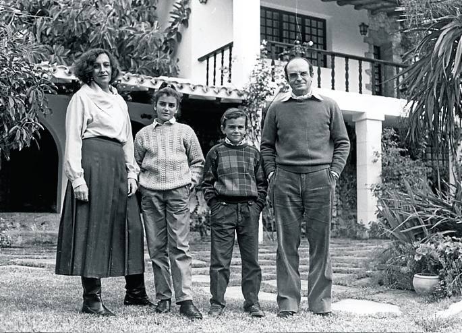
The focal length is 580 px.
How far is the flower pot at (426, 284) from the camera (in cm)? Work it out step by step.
Edges: (412, 283), (439, 283)
Real size: about 21.2 cm
Apparent size = 439 - 412 = 27 px
Depth = focal length * real size / apparent size = 580 * 21.2 / 27 = 455.4 cm
